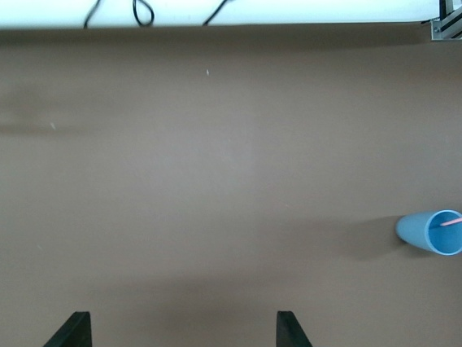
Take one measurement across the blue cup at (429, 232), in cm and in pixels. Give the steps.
Real span ≈ 7.1 cm
Opposite edges: (429, 211), (429, 250)
Span in the image = 250 - 211 = 39 px
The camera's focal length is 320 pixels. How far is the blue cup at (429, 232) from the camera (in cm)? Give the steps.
Depth = focal length · real span / span in the image = 320 · 7.1 / 39 = 58.3 cm
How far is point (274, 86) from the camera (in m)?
0.629
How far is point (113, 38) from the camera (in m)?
0.624
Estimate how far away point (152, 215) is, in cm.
63.3
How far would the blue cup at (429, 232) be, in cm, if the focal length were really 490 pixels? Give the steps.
Depth = focal length · real span / span in the image = 490 · 7.1 / 39 = 89.2 cm
